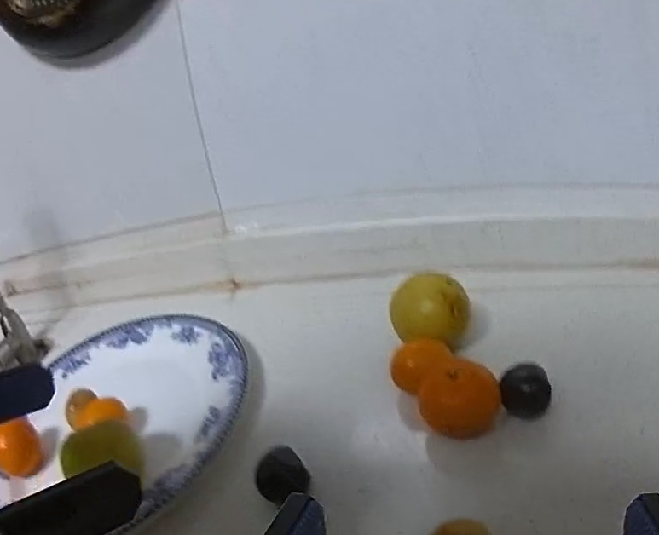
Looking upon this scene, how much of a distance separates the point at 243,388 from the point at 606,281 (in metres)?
0.263

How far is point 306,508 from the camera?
0.346 ft

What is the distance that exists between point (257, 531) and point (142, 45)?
358 mm

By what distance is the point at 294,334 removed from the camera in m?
0.367

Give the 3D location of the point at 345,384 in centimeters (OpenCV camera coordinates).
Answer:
(0.9, 6.9, 30.7)

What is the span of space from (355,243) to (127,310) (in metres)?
0.229

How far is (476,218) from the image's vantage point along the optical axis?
0.373m

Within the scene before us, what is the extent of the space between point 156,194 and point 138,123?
0.213 feet

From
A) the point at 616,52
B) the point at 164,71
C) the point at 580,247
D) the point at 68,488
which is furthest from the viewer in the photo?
the point at 164,71

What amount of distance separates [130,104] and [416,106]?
23.6 centimetres

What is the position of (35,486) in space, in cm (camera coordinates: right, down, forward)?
(-20.1, 12.5, 28.3)

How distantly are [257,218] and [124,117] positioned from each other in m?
0.151

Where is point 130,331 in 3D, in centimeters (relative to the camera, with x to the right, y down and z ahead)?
(-16.4, 4.5, 40.4)

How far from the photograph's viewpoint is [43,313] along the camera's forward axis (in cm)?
52.4

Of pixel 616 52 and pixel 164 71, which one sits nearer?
pixel 616 52

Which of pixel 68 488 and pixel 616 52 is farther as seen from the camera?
pixel 616 52

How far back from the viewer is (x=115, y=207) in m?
0.462

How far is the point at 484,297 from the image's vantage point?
35.6 centimetres

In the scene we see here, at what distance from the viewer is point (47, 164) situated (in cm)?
45.7

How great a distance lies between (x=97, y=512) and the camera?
117 mm

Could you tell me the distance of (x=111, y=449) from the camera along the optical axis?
24.8 cm

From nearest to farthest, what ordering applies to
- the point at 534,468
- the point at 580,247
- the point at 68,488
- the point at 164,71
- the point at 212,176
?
1. the point at 68,488
2. the point at 534,468
3. the point at 580,247
4. the point at 164,71
5. the point at 212,176

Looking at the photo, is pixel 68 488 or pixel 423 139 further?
pixel 423 139
